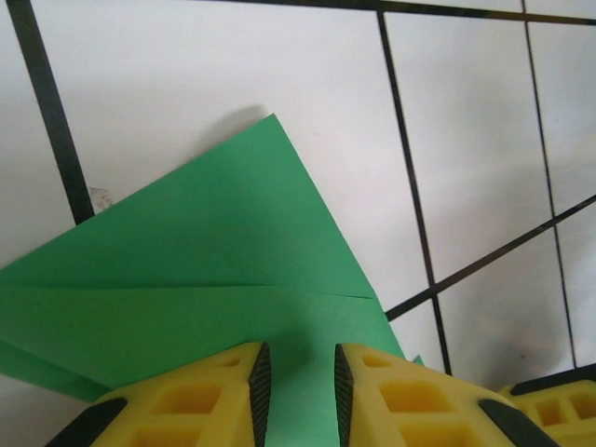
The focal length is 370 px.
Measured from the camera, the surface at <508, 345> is 161 mm away.
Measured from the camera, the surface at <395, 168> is 124 mm away.
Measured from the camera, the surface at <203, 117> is 89 mm away.
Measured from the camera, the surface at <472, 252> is 147 mm away.
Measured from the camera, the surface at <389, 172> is 122 mm away.
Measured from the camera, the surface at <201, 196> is 85 mm away.
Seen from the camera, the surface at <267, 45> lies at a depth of 98 mm.
